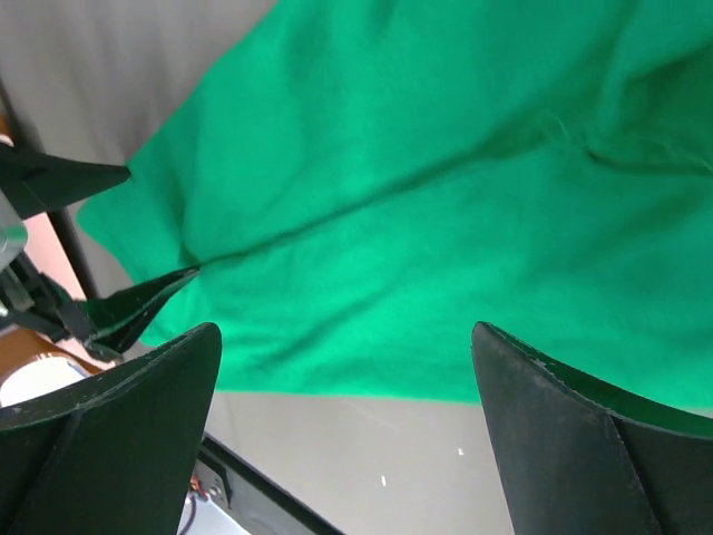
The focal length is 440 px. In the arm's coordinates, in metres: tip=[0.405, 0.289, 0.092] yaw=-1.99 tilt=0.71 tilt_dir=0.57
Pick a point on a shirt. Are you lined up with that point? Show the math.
Shirt: pixel (446, 223)
Spot straight below the gripper: (432, 258)
Gap right in the picture: about 0.005 m
Gap up in the picture: about 0.019 m
Picture right, in the arm's axes = (cos(yaw), sin(yaw)) = (cos(-1.99), sin(-1.99)) = (-0.407, -0.913)
Picture up, in the arm's axes = (-sin(yaw), cos(yaw)) = (0.913, -0.407)
Move = gap right * picture right + gap up * picture up = 0.005 * (-0.407, -0.913) + 0.019 * (0.913, -0.407) = (0.015, -0.012) m
Target = tip + move = (0.405, 0.289) + (0.015, -0.012) = (0.420, 0.277) m
Length of the move = sqrt(0.015^2 + (-0.012)^2) = 0.019 m
Lined up (within 0.02 m)? 0.019 < 0.02, so yes
